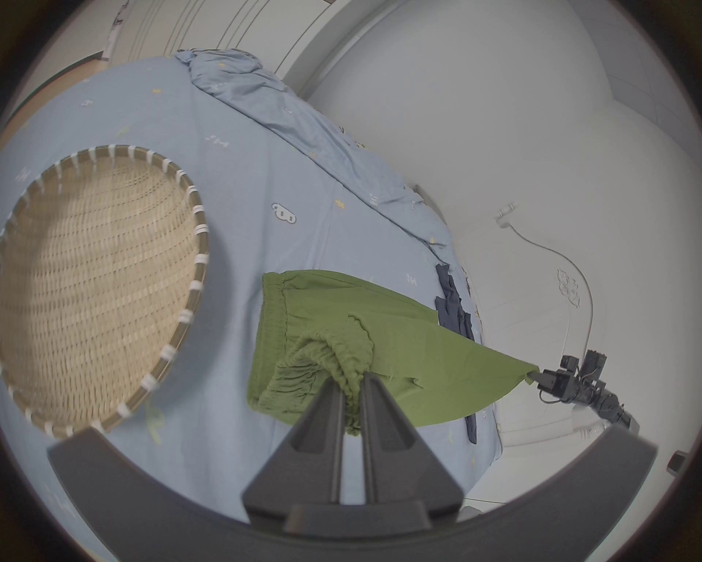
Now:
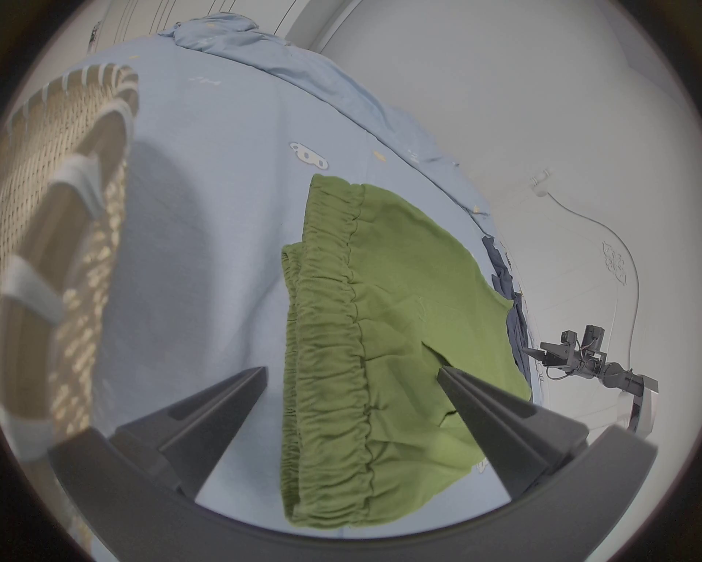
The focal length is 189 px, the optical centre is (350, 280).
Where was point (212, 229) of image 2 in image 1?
[230, 263]
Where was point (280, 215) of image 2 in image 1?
[263, 256]
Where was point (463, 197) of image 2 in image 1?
[419, 230]
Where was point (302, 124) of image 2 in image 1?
[283, 185]
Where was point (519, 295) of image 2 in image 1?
[468, 315]
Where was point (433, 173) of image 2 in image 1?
[390, 212]
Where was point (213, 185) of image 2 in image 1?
[229, 238]
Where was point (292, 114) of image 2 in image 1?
[277, 176]
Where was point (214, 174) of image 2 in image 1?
[229, 231]
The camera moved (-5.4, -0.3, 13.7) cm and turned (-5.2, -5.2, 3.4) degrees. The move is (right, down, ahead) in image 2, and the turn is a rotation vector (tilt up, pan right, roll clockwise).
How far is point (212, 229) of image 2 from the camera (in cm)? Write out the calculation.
In image 1: (230, 263)
Lens distortion: too large to triangulate
Depth by eye ≈ 10.1 cm
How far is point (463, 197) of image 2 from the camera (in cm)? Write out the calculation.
In image 1: (419, 230)
Lens distortion: too large to triangulate
Depth by eye ≈ 57.6 cm
